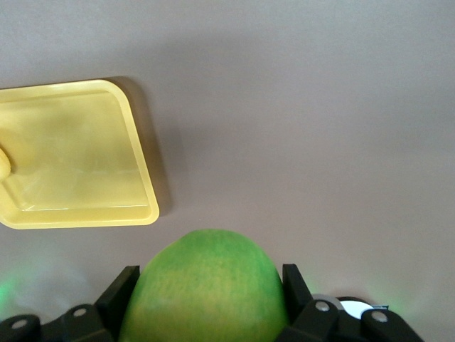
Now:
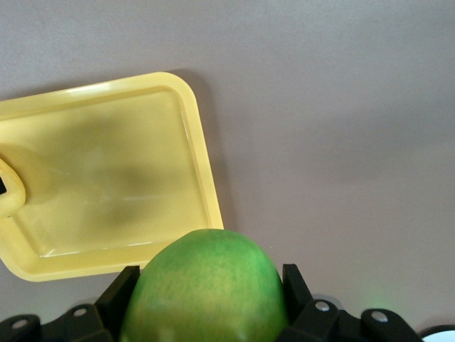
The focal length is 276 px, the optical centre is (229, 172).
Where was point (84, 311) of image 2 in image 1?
on the gripper
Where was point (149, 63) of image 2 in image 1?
[97, 70]
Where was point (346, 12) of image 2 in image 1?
[246, 42]
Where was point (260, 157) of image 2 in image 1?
[186, 148]
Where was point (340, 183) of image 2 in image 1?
[251, 174]
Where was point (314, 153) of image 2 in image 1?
[229, 149]
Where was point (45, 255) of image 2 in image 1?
[25, 209]
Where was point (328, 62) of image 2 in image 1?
[235, 79]
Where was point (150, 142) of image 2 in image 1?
[100, 130]
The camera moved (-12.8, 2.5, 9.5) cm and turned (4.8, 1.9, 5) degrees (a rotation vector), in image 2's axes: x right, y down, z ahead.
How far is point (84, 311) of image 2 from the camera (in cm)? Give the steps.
In image 1: it moves with the camera, so can't triangulate
Estimated depth ≈ 10.7 cm
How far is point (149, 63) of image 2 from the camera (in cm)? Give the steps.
In image 1: (97, 70)
Lens distortion: small
Corrected for the turn = (97, 70) rotated by (-4.8, -1.9, -5) degrees = (82, 106)
Disparity in x = 82 - 149 = -67 px
Pixels from centre = 82 - 229 = -147 px
Depth = (focal length · move right - pixels from centre · move ahead) / disparity = (276 · (-12.8) - (-147) · 9.5) / (-67) = (-3532.8 - (-1396.5)) / (-67) = -2136.3 / (-67) = 31.9 cm
